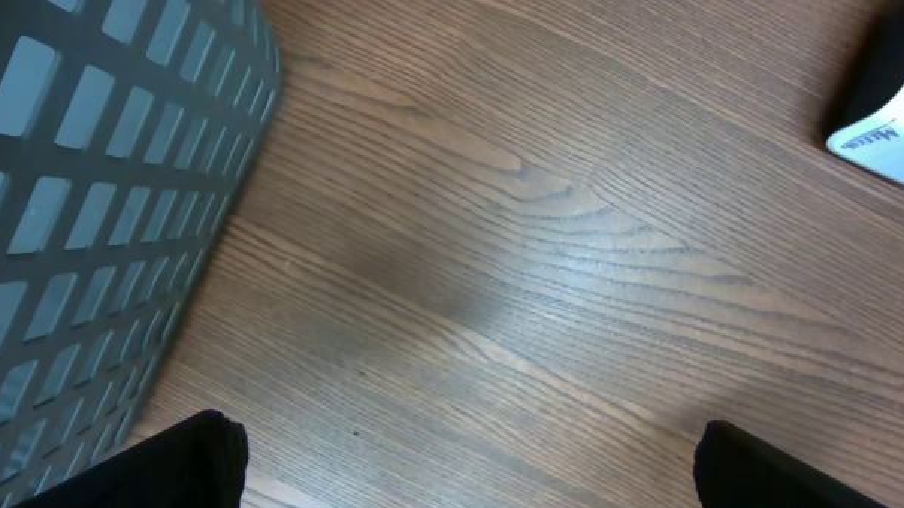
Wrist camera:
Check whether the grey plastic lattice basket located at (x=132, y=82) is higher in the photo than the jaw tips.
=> Yes
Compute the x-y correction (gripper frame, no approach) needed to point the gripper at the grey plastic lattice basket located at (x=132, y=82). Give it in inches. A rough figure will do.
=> Left by 5in, then up by 2in
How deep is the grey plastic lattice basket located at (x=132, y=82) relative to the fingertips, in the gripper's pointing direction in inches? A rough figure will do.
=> About 4in
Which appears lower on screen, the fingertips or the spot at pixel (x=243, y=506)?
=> The spot at pixel (x=243, y=506)
